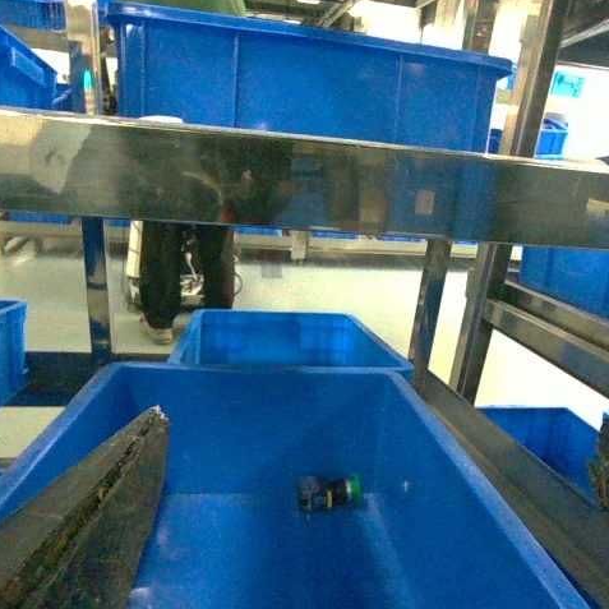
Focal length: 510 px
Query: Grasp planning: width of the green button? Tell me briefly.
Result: Roughly 37 millimetres.
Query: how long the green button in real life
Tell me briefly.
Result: Estimated 78 millimetres.
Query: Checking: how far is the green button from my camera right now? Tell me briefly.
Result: Depth: 625 millimetres.
